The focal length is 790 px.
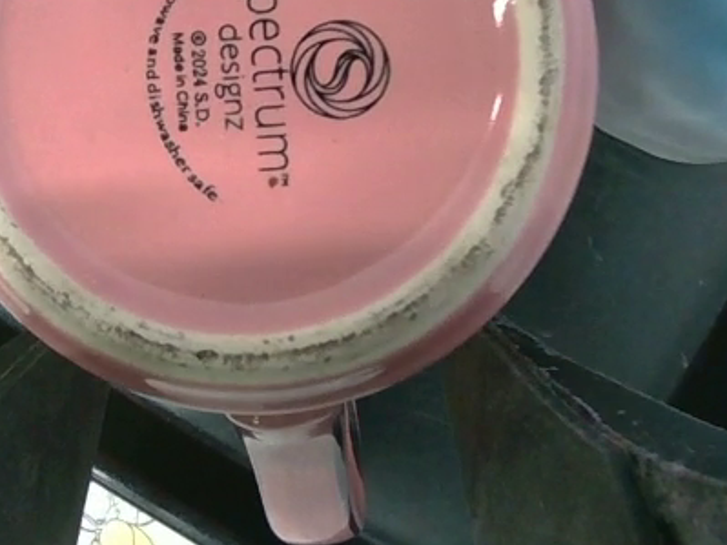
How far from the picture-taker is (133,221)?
3.55 inches

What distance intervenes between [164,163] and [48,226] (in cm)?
1.6

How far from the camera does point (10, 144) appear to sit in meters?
0.089

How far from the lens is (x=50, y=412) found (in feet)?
0.355

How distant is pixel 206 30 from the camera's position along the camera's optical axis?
0.090 metres

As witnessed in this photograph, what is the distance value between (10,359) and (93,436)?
32 mm

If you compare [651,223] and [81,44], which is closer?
[81,44]

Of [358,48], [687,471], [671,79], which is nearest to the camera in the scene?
[687,471]

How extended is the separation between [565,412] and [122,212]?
55 mm

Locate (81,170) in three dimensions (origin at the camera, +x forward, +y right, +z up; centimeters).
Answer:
(9.0, -3.3, 1.2)

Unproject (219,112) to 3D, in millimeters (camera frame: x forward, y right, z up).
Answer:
(91, -17, 19)

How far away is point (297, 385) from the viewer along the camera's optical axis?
9.3 centimetres

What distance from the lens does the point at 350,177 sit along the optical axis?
91mm

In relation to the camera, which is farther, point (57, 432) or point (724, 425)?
point (724, 425)

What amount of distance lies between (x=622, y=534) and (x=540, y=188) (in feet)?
0.123

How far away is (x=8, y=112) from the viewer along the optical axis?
8.9 cm

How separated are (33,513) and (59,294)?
0.107 ft

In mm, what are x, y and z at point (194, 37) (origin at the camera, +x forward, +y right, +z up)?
(90, -20, 28)

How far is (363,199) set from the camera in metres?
0.091

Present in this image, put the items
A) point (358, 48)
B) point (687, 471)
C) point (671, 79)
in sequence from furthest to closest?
1. point (671, 79)
2. point (358, 48)
3. point (687, 471)

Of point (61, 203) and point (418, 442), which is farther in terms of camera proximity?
point (418, 442)

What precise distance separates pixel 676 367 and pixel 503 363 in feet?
0.398

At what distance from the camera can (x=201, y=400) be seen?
95 mm
